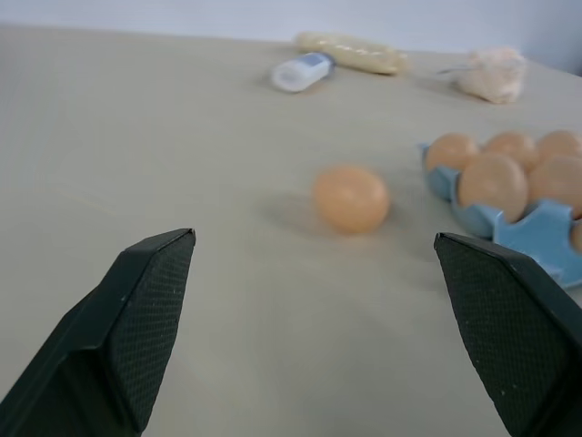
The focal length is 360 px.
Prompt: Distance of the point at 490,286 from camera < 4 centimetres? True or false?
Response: false

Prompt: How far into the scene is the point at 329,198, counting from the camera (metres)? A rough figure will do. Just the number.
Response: 0.21

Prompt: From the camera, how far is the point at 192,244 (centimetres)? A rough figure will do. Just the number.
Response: 10

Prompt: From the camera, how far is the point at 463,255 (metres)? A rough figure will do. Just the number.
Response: 0.09

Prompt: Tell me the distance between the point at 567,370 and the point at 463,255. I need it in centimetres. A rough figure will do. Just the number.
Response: 4

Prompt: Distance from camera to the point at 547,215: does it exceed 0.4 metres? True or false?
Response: false

